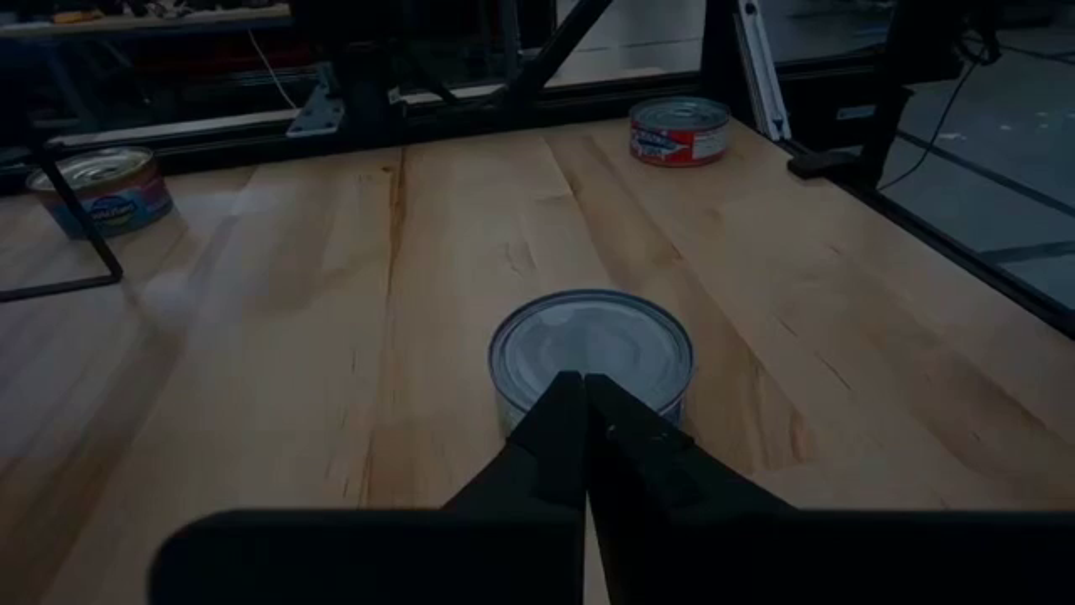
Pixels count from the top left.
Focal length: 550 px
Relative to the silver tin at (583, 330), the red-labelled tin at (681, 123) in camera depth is farther.
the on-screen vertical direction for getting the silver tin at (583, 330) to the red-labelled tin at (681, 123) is up
